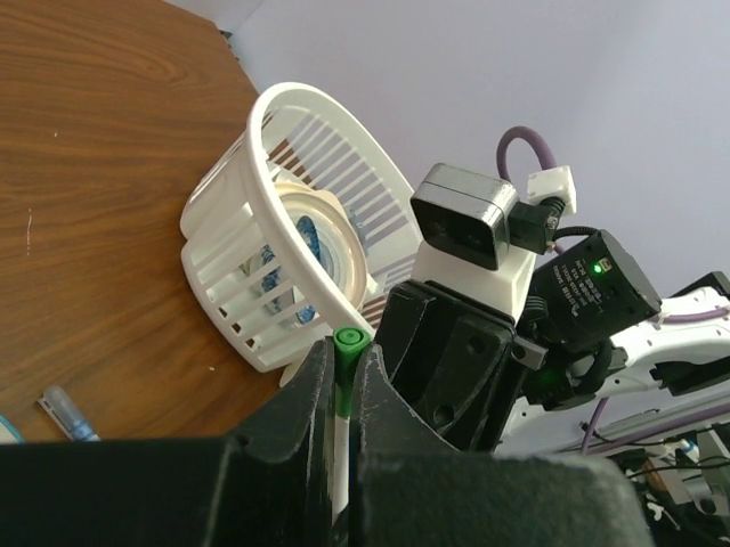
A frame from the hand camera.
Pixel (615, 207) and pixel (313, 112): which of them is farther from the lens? Pixel (615, 207)
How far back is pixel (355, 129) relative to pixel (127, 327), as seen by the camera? 0.29 m
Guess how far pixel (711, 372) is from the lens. 0.45 m
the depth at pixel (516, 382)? 0.21 m
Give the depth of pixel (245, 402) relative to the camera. 0.45 m
